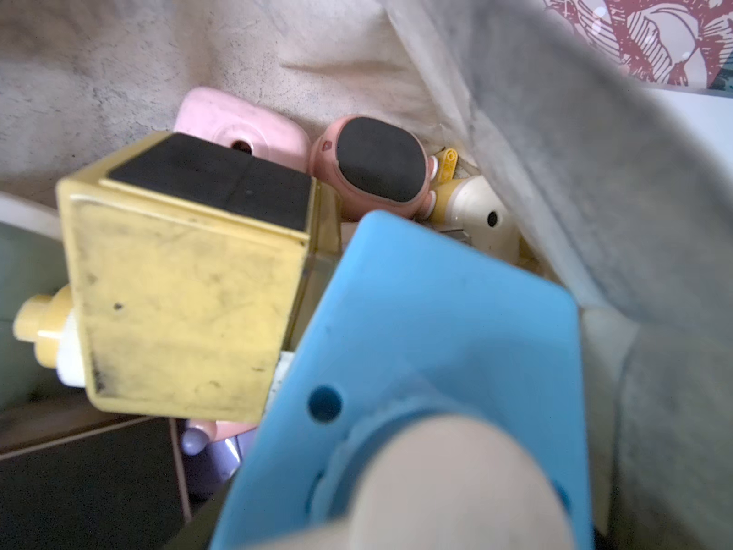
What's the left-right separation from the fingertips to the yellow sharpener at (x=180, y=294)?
5.1 cm left.

